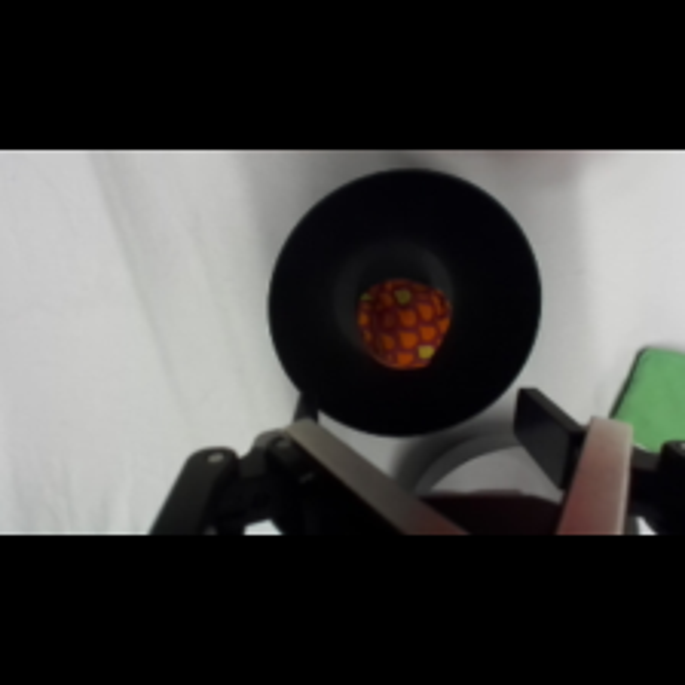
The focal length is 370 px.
1. Give me the depth of the bowl.
[A] 60.0 centimetres
[B] 40.9 centimetres
[C] 19.0 centimetres
[D] 27.9 centimetres
D
2. The ball width?
[A] 6.9 centimetres
[B] 31.3 centimetres
[C] 18.9 centimetres
[D] 11.4 centimetres
A
